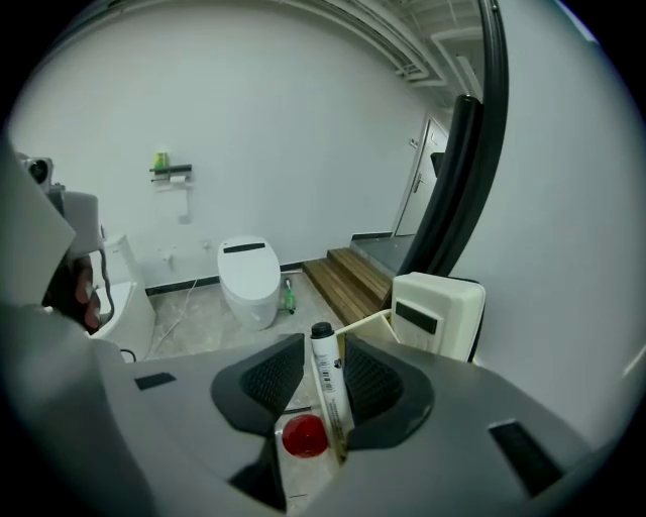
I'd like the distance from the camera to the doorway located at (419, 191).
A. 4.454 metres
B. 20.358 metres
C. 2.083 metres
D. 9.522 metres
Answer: C. 2.083 metres
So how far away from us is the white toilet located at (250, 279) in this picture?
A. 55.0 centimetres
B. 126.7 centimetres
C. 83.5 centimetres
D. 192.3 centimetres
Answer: C. 83.5 centimetres
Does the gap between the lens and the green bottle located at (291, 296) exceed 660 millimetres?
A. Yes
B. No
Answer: A. Yes
